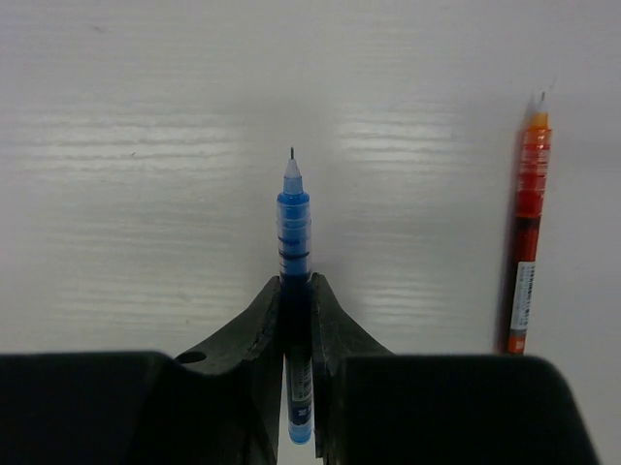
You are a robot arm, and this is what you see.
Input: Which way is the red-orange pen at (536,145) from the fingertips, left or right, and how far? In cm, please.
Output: 9 cm to the right.
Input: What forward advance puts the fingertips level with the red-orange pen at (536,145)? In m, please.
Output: The red-orange pen at (536,145): 0.04 m.
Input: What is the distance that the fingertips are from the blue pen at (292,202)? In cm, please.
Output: 4 cm away.
